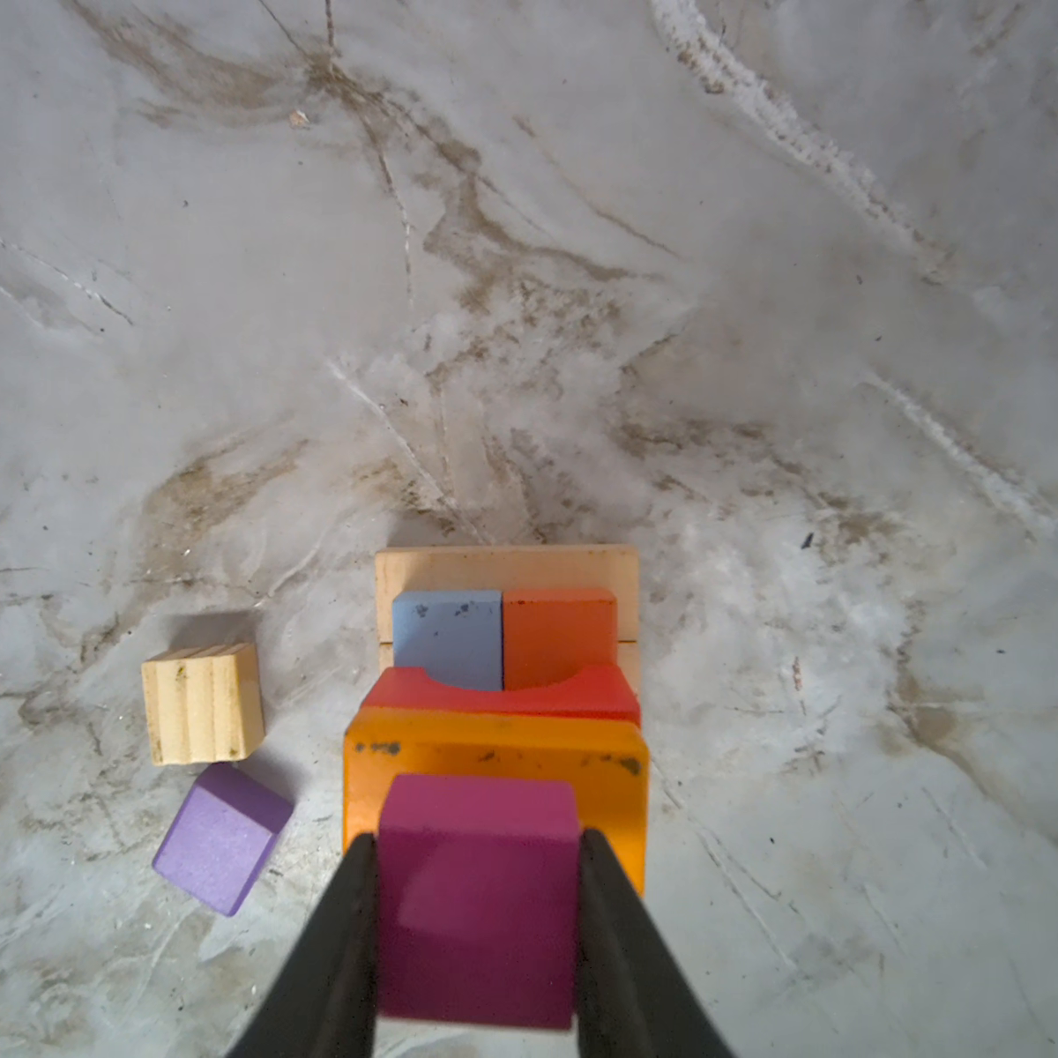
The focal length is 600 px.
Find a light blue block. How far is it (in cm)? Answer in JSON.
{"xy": [447, 626], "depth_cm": 15.5}
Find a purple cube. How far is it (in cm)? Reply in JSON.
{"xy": [229, 821], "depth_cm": 17.7}
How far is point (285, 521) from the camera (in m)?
0.186
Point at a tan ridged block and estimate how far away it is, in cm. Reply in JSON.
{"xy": [200, 681], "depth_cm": 17.6}
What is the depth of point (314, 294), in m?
0.181
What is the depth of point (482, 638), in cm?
15.4
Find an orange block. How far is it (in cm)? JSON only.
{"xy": [558, 622], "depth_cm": 15.3}
